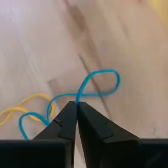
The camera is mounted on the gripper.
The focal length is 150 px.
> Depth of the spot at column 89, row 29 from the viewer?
6.5 inches.
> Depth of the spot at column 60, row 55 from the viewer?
6.4 inches.
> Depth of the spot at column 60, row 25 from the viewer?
6.5 inches.
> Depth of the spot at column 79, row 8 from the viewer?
6.5 inches.
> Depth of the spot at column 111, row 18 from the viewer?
6.6 inches.
